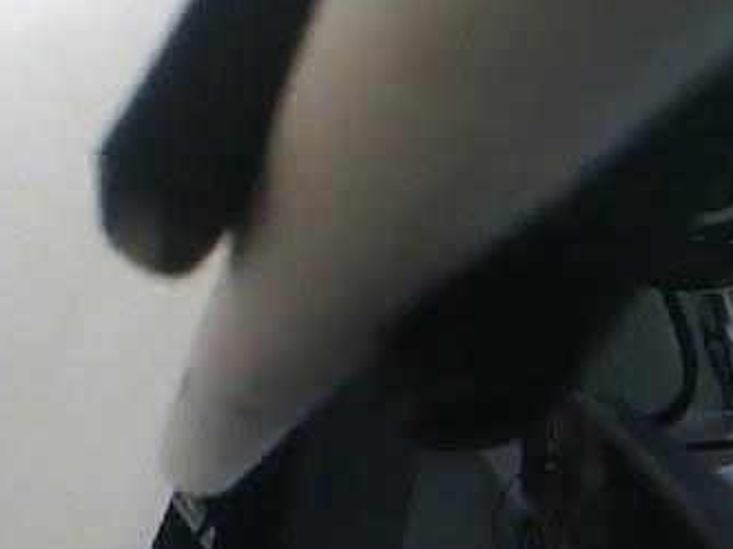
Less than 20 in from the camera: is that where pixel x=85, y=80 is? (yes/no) yes
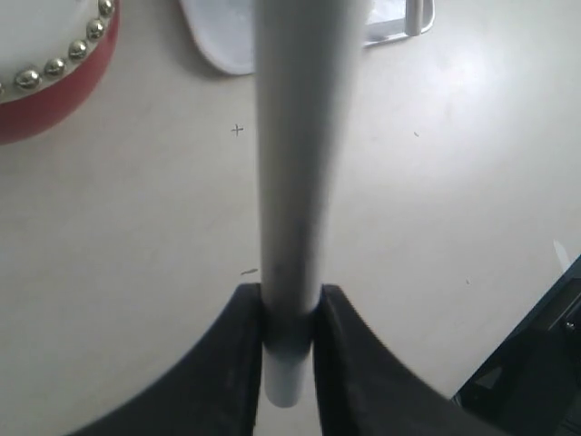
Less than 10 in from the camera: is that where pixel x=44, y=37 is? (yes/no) yes
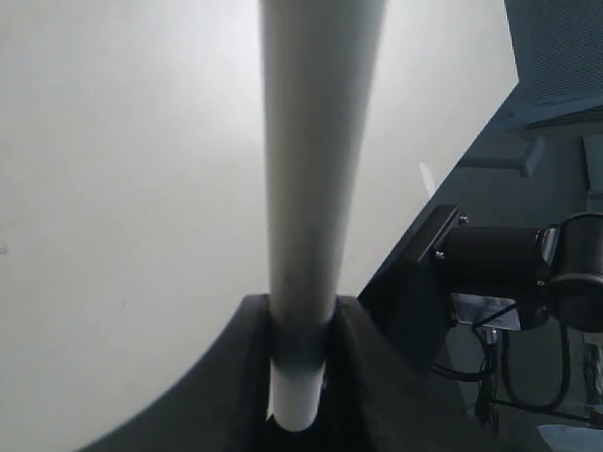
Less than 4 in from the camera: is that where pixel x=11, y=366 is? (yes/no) no
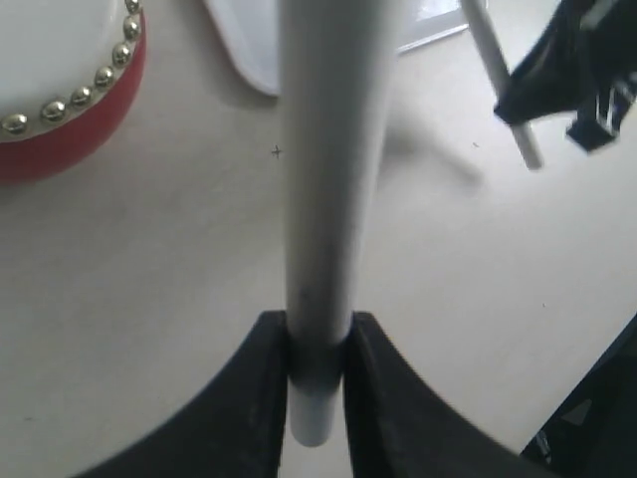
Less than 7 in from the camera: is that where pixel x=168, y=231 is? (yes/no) no
